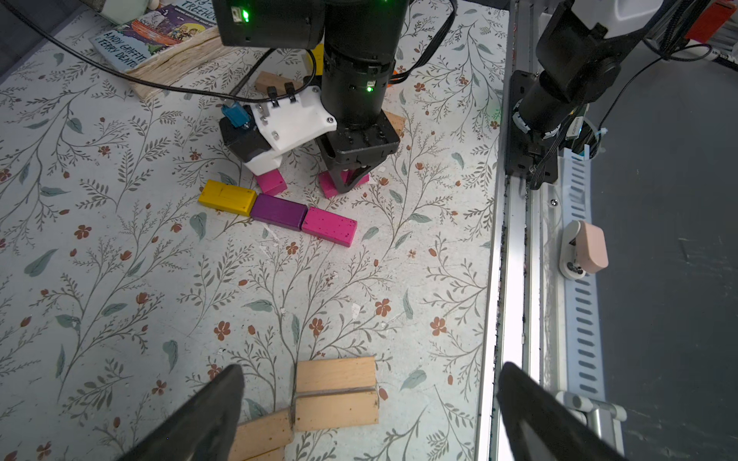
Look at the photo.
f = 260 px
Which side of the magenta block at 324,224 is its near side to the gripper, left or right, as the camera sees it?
right
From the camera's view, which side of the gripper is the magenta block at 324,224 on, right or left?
left
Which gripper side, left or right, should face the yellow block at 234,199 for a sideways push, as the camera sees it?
left
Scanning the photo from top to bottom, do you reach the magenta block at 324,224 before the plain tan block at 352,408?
yes
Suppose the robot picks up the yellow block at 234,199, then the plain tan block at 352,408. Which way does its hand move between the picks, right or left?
right
